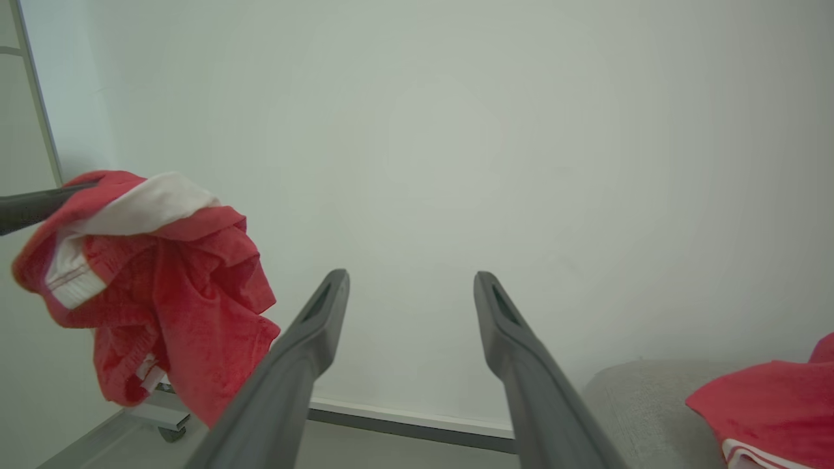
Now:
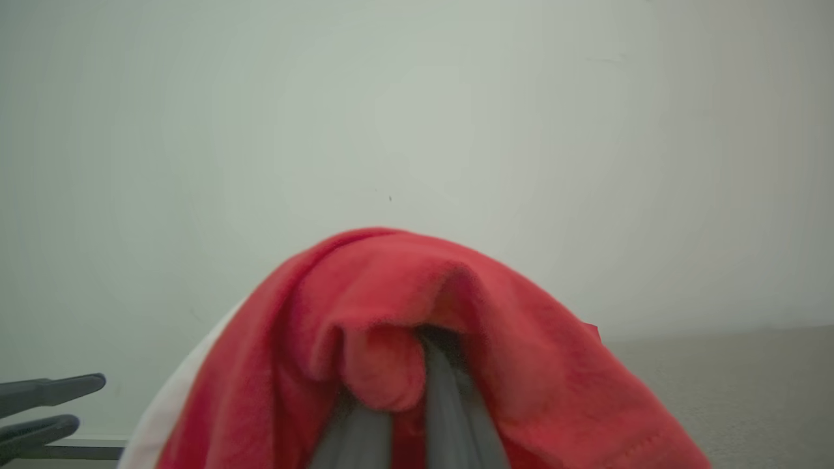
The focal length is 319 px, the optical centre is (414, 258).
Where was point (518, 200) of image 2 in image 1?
[735, 163]
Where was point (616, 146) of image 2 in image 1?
out of view
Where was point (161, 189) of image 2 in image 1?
[324, 165]
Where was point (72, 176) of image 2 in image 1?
[249, 156]
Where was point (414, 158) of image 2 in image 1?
[595, 115]
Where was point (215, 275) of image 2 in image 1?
[368, 250]
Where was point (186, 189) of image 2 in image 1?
[345, 165]
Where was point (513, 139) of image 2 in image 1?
[734, 82]
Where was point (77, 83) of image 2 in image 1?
[253, 67]
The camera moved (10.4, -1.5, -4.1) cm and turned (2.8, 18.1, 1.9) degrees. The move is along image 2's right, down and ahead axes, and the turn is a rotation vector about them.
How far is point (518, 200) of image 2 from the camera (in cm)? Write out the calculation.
In image 1: (735, 163)
Lens distortion: too large to triangulate
Estimated depth ≈ 60.7 cm
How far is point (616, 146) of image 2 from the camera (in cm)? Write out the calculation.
In image 1: out of view, so can't triangulate
Estimated depth ≈ 58.3 cm
